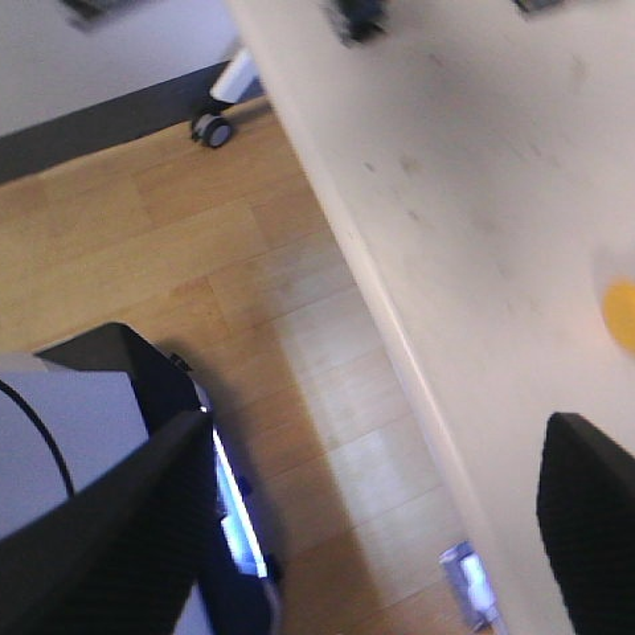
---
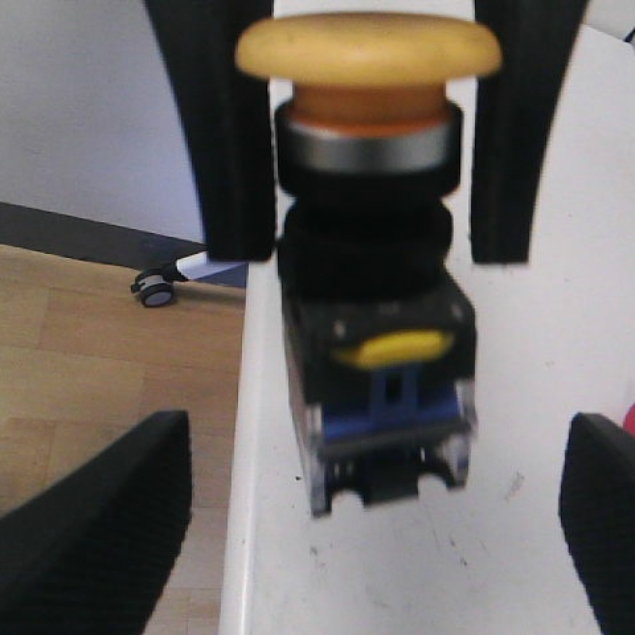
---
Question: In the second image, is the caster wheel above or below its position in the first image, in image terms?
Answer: below

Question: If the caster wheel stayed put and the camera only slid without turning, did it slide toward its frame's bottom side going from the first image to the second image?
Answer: no

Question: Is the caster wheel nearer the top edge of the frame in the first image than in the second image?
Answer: yes

